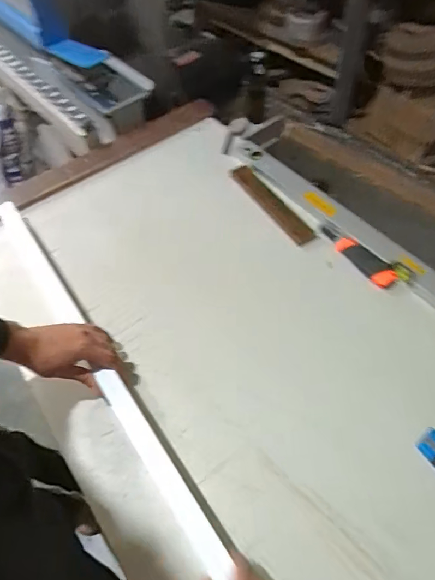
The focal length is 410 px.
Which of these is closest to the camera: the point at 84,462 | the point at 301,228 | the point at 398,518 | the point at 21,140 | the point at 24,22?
the point at 398,518

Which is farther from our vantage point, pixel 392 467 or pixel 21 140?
pixel 21 140

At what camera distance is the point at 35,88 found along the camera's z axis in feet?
3.707

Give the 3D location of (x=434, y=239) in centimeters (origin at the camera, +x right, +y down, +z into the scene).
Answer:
(96.6, -22.2, 181.9)

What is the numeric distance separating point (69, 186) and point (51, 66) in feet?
1.600

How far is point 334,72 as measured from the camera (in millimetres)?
2135

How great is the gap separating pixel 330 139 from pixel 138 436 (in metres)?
1.961

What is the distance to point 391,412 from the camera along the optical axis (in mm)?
600

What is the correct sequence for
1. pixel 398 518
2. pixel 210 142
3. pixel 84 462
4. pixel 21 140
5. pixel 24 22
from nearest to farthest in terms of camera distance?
pixel 398 518, pixel 84 462, pixel 210 142, pixel 24 22, pixel 21 140

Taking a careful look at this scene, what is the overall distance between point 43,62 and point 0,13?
0.204 meters

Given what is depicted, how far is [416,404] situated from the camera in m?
0.600

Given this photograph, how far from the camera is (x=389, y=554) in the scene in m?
0.516

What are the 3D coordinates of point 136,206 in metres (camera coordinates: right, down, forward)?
(-0.185, -0.191, 0.941)

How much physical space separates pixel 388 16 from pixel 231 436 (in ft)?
6.623

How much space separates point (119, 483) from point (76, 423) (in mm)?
111

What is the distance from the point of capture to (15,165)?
6.117 feet

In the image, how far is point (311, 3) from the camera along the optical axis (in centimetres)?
225.1

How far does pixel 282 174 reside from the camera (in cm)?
90.3

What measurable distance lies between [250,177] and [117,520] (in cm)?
68.0

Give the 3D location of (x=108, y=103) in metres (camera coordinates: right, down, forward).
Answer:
(-0.271, -0.462, 1.024)

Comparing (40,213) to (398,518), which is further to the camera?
(40,213)

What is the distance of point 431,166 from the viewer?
198.7cm

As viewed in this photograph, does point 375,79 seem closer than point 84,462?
No
